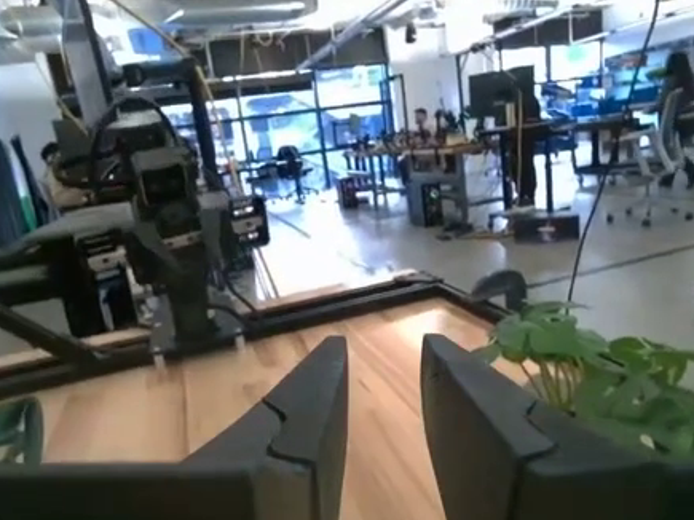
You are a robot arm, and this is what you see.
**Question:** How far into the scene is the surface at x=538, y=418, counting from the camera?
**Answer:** about 6.9cm

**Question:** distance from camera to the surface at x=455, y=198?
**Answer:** about 529.8cm

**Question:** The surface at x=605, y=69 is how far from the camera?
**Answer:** about 540.5cm

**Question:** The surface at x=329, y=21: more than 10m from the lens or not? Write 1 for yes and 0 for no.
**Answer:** 0

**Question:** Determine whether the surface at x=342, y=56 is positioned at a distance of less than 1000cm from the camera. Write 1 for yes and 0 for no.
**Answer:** 1

